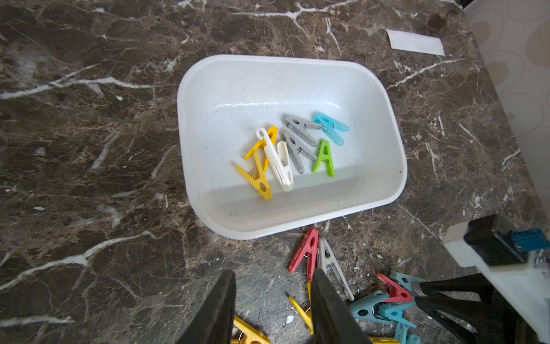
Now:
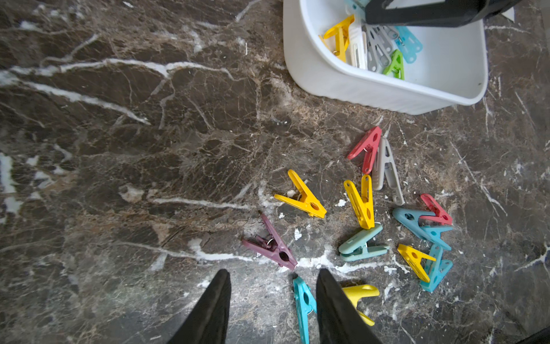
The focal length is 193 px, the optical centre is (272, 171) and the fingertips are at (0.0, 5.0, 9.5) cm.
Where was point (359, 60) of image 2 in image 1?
[280, 175]
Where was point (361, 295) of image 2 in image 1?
out of view
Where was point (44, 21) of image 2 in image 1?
out of view
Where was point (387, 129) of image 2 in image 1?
[327, 221]
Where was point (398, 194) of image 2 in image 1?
[347, 290]
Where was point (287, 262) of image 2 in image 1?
out of view
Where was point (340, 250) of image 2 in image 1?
out of view
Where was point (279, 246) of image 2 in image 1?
out of view
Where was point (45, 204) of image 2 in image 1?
out of view
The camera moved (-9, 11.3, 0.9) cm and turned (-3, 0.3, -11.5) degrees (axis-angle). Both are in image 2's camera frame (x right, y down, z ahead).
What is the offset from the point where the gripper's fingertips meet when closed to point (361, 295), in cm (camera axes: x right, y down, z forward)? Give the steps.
In image 1: out of view, so can't triangulate
Depth ~ 19.7 cm
Right of the camera ~ 9.1 cm
Down from the camera ~ 11.8 cm
From the fingertips = (right, down, depth) - fingertips = (9.1, 11.8, 19.7) - (0.0, 5.0, 9.5) = (9.1, 6.8, 10.2) cm
If I closed now, would that point be between the fingertips? no
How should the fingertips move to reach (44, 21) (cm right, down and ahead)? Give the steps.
In image 1: out of view, so can't triangulate
Depth ~ 14.4 cm
Right of the camera ~ -17.1 cm
Down from the camera ~ -10.6 cm
From the fingertips = (right, down, depth) - fingertips = (-17.1, -10.6, 14.4) - (0.0, 5.0, 9.5) = (-17.1, -15.6, 4.9) cm
If I closed now, would that point be between the fingertips? no
